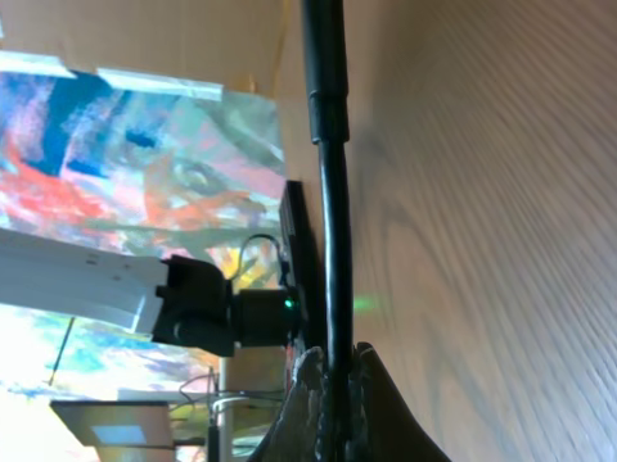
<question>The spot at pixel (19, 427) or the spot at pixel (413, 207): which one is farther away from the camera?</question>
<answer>The spot at pixel (19, 427).</answer>
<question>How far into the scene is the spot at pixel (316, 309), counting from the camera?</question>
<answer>43.6 centimetres.</answer>
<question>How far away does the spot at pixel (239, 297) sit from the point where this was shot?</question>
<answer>44.4 centimetres.</answer>
